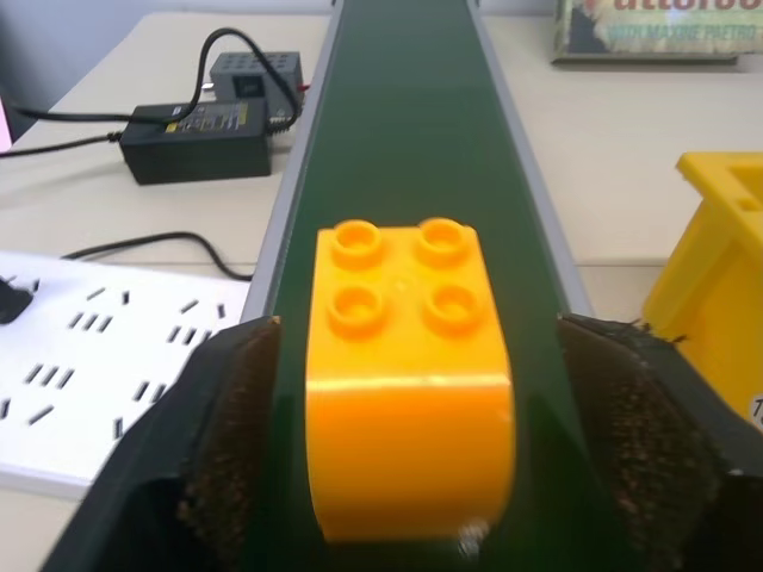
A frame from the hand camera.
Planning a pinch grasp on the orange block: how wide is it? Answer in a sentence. Side to side, the width of the orange block is about 1.3 in.
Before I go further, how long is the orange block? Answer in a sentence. At full length, the orange block measures close to 2.4 in.
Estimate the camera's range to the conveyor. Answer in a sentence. From the lens, the conveyor is about 8.1 in away.
